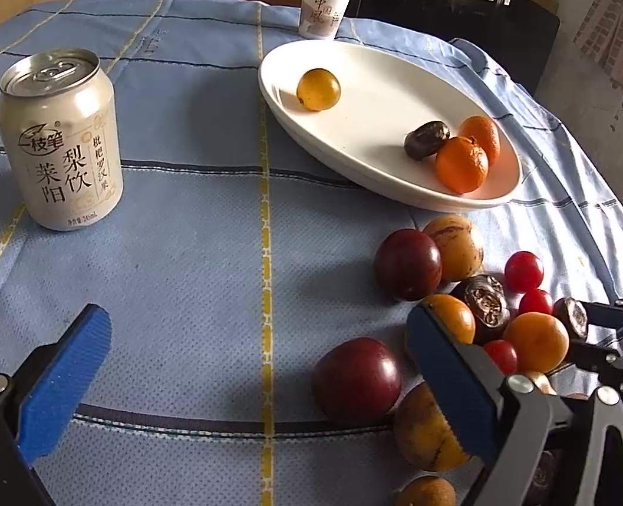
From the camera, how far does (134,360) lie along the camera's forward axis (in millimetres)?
148

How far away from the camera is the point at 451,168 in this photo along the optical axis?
0.859ft

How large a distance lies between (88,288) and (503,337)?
23.2 cm

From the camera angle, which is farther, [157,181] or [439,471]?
[157,181]

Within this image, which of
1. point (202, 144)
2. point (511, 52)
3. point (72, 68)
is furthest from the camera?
point (511, 52)

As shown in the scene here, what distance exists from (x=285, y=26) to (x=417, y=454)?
0.53 metres

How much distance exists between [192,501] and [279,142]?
24.0 cm

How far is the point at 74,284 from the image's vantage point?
0.519ft

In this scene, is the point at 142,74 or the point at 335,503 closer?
the point at 335,503

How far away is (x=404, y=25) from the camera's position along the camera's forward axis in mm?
1096

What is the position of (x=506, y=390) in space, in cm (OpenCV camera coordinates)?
(4.7, 3.4, 7.3)

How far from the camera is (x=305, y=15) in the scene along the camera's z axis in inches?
16.46

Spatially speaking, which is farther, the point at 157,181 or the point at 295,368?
the point at 157,181

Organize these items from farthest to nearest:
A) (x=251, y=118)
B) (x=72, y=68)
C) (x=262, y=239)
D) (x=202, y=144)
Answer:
(x=251, y=118)
(x=202, y=144)
(x=262, y=239)
(x=72, y=68)

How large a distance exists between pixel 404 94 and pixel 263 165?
22.5cm

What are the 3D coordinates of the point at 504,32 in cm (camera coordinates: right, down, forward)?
(84.0, -85.5, 113.9)

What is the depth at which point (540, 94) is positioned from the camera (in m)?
1.38

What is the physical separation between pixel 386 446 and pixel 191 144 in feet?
0.76

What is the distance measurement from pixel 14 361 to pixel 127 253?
87 millimetres

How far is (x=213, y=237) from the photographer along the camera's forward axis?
201 millimetres

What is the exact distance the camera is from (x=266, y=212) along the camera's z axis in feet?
0.73

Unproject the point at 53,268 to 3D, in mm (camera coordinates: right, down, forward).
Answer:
(-136, 13, 158)

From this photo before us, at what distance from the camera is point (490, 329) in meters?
0.19
